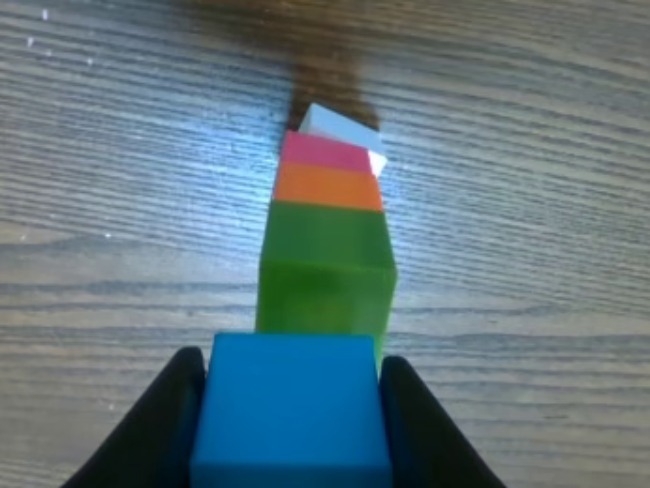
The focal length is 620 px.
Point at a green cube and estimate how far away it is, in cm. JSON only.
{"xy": [325, 274], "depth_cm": 11.6}
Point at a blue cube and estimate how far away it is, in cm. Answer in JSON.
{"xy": [288, 455], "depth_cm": 7.2}
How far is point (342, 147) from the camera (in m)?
0.179
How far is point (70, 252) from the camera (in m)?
0.235
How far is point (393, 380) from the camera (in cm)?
8.2
